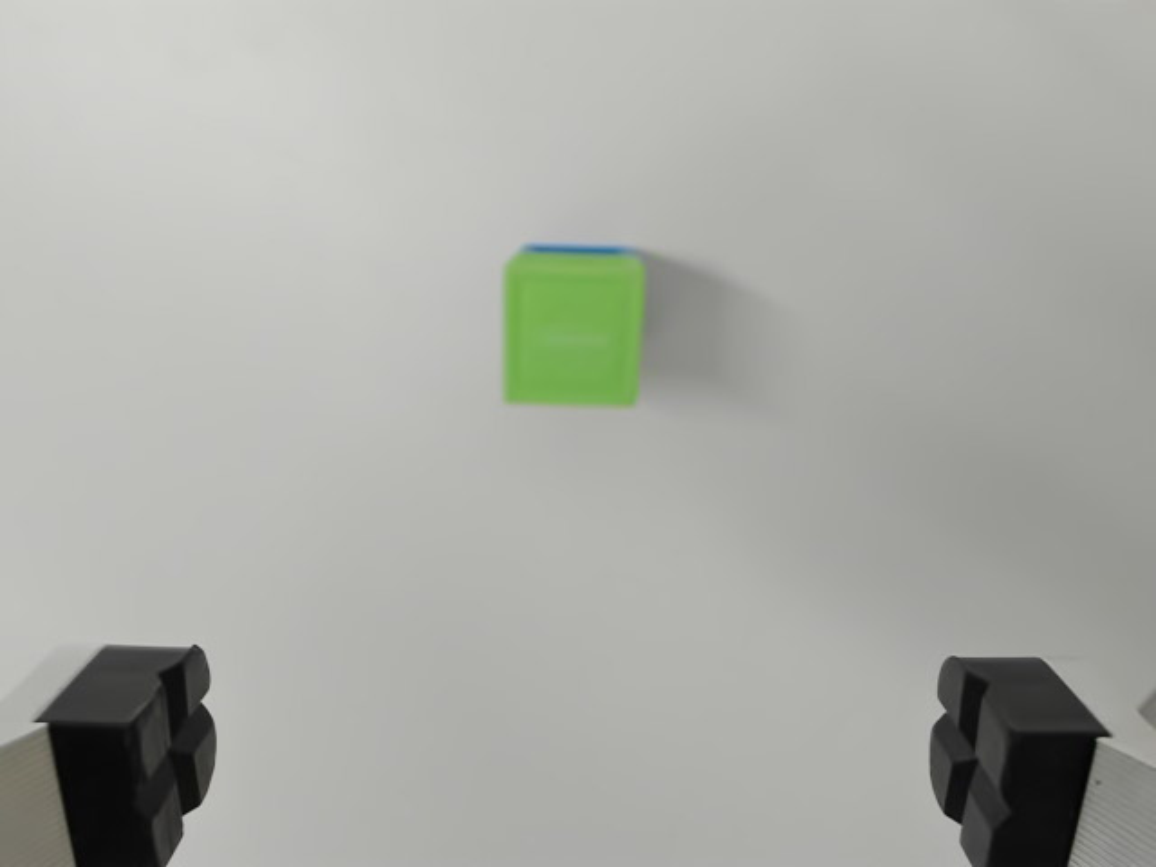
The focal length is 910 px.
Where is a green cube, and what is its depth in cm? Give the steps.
Pixel: (575, 298)
Endpoints: (506, 326), (642, 326)
Size in the image = 642 - 506 = 136 px
Physical size ≈ 5.3 cm
Distance = focal length × physical size / size in the image = 910 × 5.3 / 136 = 35.5 cm
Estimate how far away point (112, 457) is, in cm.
47.8
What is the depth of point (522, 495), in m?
0.484
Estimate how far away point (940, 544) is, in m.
0.493
